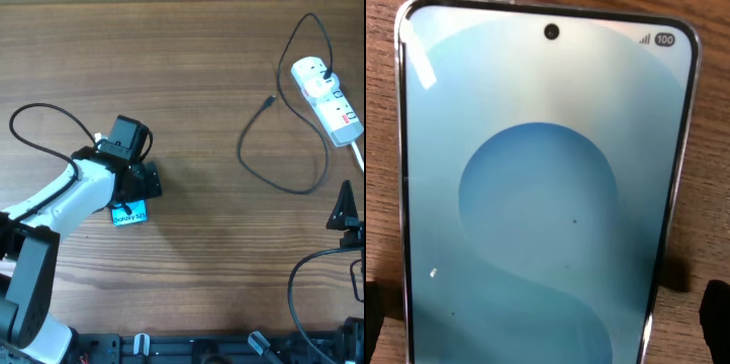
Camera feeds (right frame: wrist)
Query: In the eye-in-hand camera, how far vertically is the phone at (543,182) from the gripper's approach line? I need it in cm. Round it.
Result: 3 up
